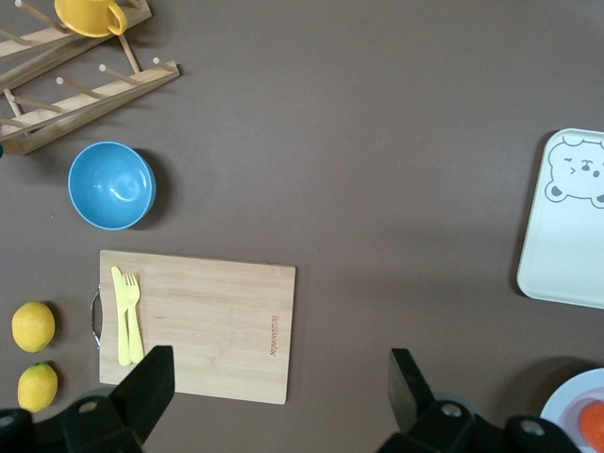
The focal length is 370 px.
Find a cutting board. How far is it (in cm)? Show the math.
Location: (223, 311)
Opposite edges: (102, 319), (290, 335)
Size in pixels = √((290 - 102)² + (335 - 319)²) = 189 px
True size ≈ 32.6 cm
Distance = focal length · true size / size in pixels = 370 · 32.6 / 189 = 63.8 cm
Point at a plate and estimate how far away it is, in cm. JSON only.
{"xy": [581, 391], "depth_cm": 58.0}
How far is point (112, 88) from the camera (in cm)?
55.5
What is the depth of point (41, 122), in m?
0.543
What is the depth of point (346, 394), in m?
0.623
